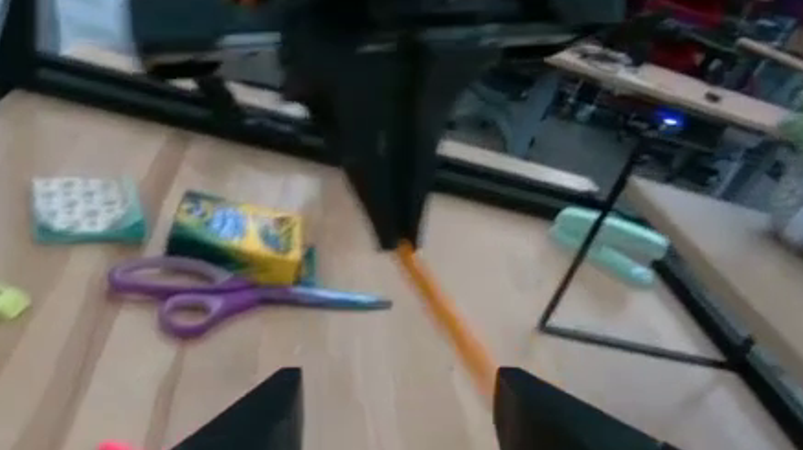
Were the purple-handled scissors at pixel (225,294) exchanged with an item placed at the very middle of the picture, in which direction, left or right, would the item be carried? left
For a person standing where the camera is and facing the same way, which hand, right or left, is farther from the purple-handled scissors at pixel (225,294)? right
